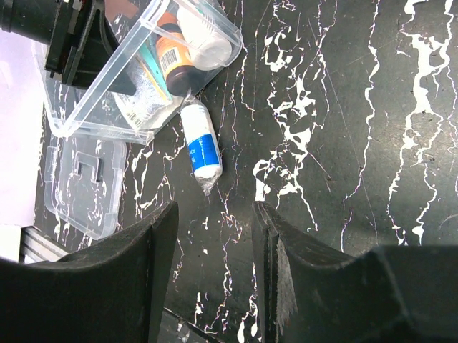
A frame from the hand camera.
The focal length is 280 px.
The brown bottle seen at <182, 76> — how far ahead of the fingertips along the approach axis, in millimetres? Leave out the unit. 198
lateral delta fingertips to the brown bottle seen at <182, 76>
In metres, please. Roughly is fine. left by 0.04
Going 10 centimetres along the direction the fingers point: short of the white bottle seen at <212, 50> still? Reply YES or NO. YES.
